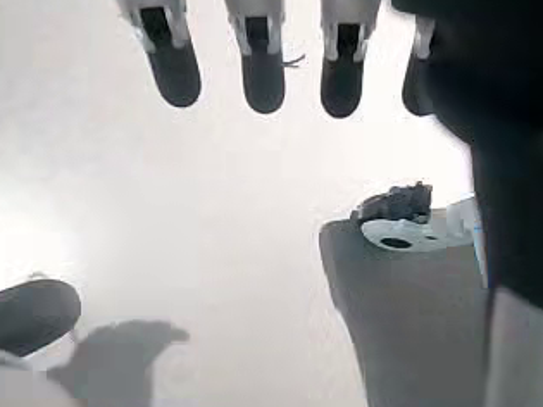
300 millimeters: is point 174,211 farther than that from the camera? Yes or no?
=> yes
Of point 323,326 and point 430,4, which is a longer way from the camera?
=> point 323,326
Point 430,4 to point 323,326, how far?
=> 581 millimeters
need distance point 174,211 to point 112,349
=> 166 millimeters
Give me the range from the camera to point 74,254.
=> 600 millimeters
